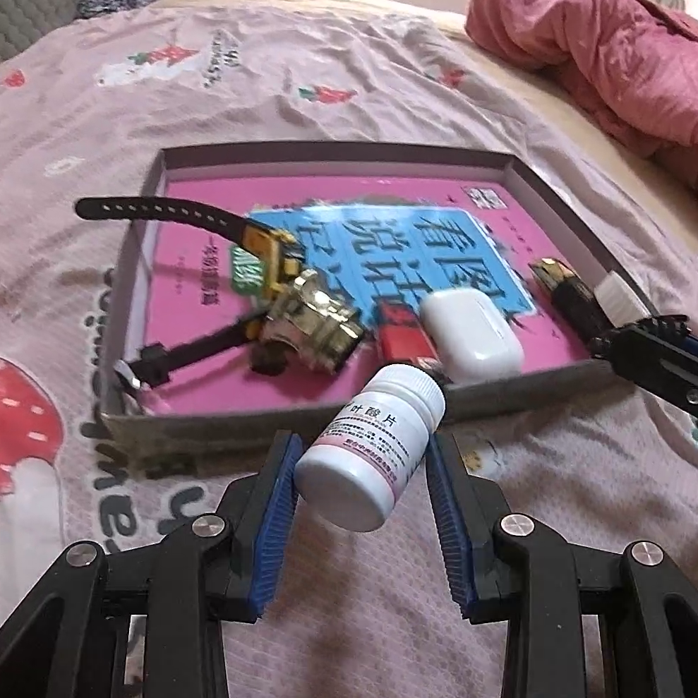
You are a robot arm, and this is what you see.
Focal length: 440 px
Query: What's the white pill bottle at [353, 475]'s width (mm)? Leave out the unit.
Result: 25
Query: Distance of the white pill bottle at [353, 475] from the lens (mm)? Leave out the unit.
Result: 96
